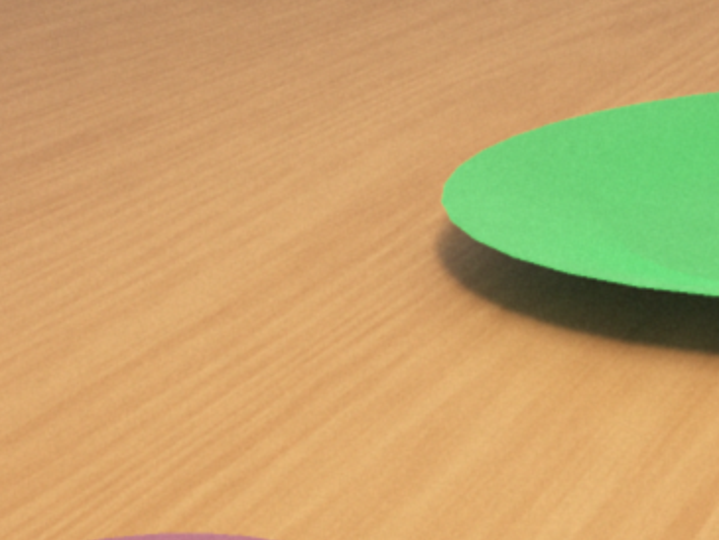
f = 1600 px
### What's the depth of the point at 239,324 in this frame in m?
0.427 m

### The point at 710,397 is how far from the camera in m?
0.351 m

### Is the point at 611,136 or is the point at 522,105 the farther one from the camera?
the point at 522,105

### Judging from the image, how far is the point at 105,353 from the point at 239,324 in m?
0.037 m

